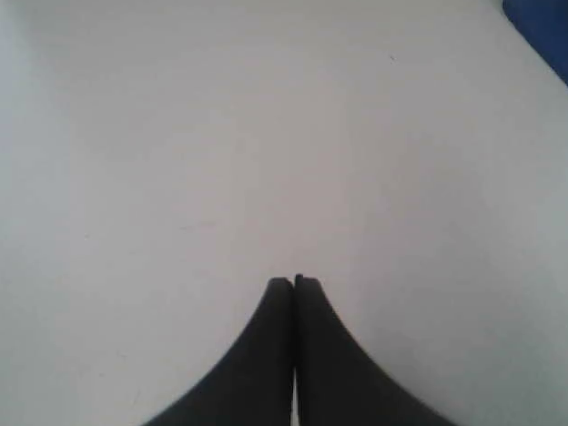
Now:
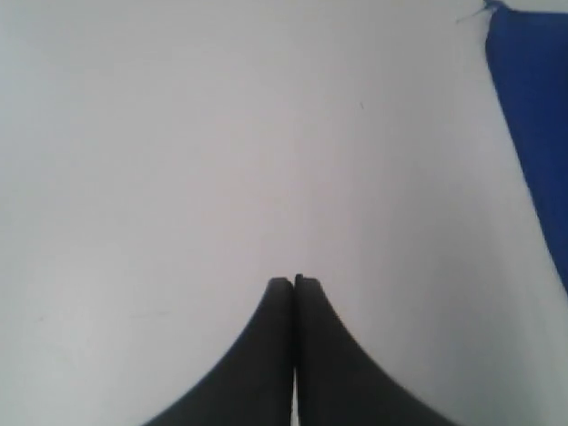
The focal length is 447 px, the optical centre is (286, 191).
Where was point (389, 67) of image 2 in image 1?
[412, 33]
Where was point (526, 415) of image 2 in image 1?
out of view
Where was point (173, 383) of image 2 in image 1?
[217, 283]
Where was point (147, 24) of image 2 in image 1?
[187, 33]
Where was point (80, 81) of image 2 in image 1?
[129, 72]
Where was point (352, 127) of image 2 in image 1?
[384, 75]
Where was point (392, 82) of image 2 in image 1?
[418, 42]
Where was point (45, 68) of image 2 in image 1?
[99, 67]
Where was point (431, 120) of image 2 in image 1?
[463, 62]
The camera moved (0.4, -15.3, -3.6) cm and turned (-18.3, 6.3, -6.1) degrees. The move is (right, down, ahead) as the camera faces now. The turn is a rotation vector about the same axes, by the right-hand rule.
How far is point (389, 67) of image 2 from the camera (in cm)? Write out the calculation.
In image 1: (412, 33)
Lens distortion: small
With the camera's turn undone = (412, 33) rotated by (18.3, -6.3, 6.1) degrees = (405, -131)
Parallax in y = -131 − 67 = -198 px
Pixels from centre = -131 − 191 = -322 px
Depth = (focal length × move down − pixels from centre × move ahead) ÷ parallax = (447 × (-15.3) − (-322) × (-3.6)) ÷ (-198) = (-6839.1 − 1159.2) ÷ (-198) = -7998.3 ÷ (-198) = 40.4 cm
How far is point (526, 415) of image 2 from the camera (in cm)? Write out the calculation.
In image 1: out of view, so can't triangulate
Depth by eye ≈ 29.3 cm
